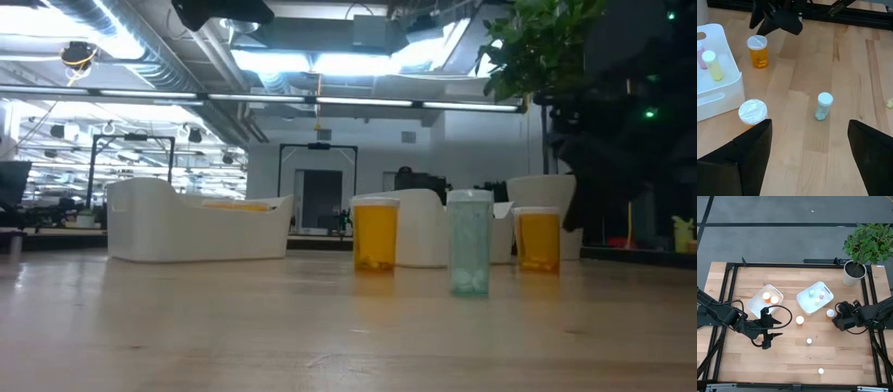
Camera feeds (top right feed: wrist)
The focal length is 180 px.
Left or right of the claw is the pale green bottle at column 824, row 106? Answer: Right, that's it.
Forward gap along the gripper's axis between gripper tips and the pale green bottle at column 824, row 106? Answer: 19 centimeters from the fingertips.
